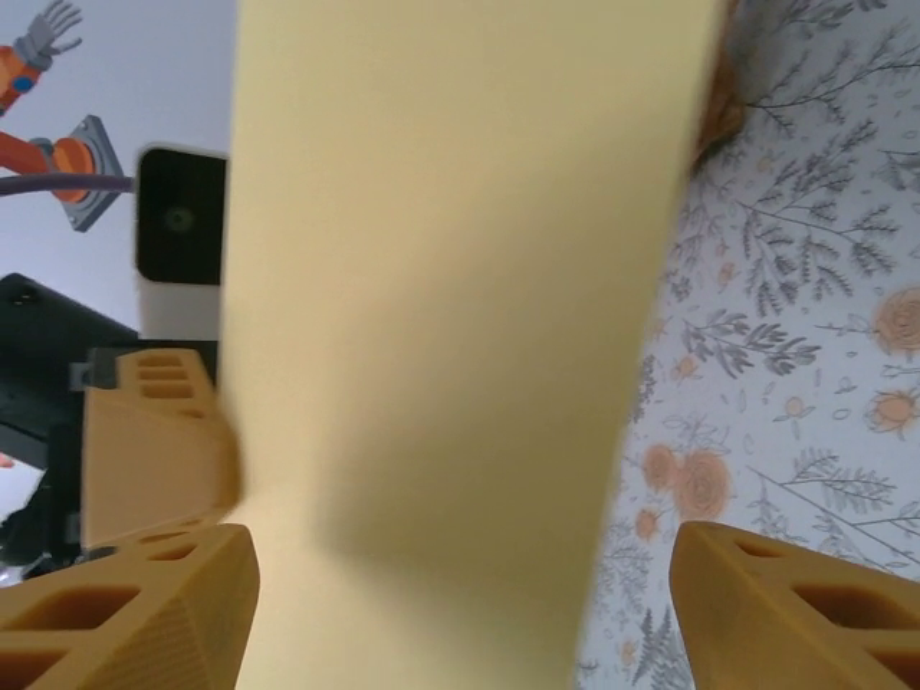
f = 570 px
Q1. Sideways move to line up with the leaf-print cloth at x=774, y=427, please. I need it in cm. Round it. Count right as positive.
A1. 16

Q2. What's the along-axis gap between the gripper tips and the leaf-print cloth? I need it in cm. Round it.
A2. 17

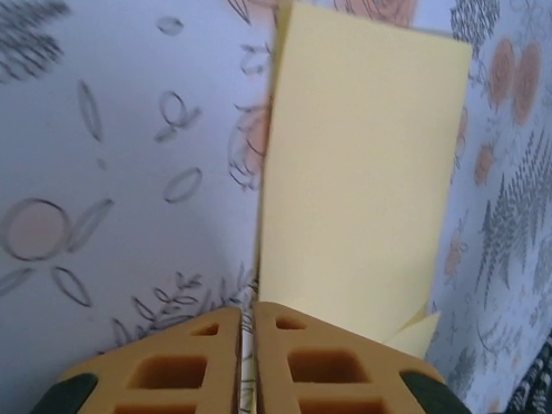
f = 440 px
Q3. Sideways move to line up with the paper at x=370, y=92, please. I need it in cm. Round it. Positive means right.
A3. 3

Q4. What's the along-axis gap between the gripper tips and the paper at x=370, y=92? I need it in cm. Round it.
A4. 4

